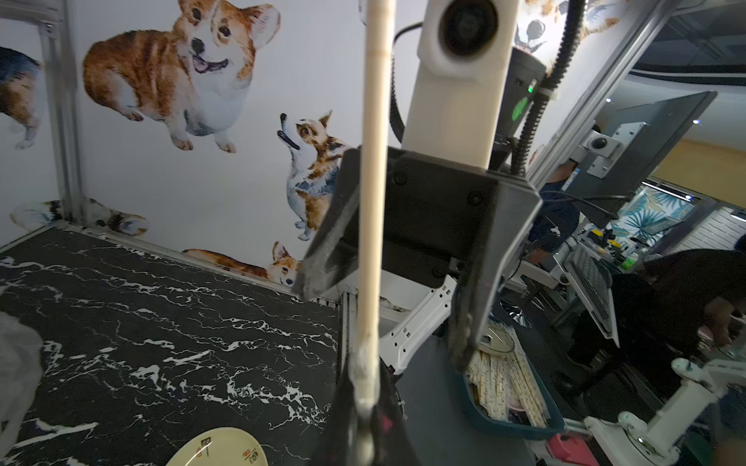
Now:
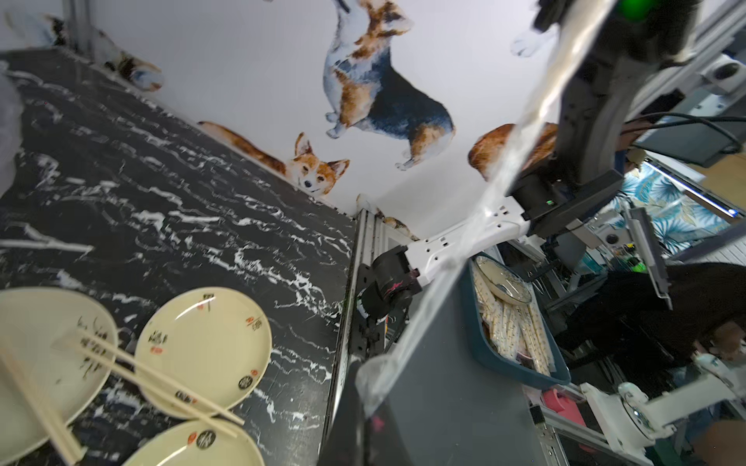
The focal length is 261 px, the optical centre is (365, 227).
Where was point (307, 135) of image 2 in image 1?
[281, 242]
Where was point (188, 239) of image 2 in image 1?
[182, 383]
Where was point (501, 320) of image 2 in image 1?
[488, 377]
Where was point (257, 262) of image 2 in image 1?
[248, 387]
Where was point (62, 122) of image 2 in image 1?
[62, 299]
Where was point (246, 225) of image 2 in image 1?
[235, 348]
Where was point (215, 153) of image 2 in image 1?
[200, 283]
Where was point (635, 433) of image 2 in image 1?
[645, 464]
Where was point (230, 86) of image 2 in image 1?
[208, 218]
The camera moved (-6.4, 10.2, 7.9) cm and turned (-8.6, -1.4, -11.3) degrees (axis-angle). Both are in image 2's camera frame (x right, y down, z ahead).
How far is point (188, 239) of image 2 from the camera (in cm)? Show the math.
In image 1: (182, 383)
Lens distortion: small, but non-square pixels can throw off triangulation
Depth ≈ 41.7 cm
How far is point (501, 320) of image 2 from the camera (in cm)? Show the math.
In image 1: (488, 377)
Lens distortion: small, but non-square pixels can throw off triangulation
Depth ≈ 64.0 cm
